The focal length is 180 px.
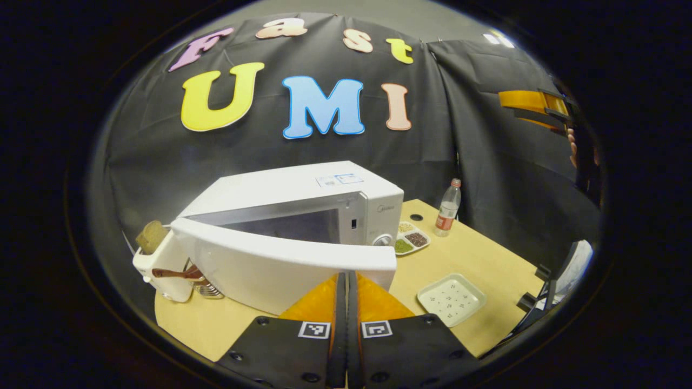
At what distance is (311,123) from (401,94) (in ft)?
1.67

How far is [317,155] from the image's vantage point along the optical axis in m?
0.68

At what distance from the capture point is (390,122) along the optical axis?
0.75 metres

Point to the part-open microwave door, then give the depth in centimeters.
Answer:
[281,260], 14.2 centimeters

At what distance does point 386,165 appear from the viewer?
32.21 inches

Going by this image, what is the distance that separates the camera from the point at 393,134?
78.5 centimetres

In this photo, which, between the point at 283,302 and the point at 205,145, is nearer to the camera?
the point at 283,302

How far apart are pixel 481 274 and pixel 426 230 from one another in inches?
11.42

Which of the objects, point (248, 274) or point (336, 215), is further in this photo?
point (336, 215)

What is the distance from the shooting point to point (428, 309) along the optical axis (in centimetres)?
28.2

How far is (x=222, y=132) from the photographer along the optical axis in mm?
446

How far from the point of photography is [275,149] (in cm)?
59.3

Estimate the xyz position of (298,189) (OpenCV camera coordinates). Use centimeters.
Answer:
(-8.7, -1.8, 31.1)

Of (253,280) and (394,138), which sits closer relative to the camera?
(253,280)

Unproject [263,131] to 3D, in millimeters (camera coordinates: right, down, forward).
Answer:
(-301, -277, 539)

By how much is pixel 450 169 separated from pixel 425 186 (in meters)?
0.20

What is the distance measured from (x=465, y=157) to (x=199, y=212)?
1083 millimetres

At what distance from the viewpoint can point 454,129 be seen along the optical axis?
76.6 cm
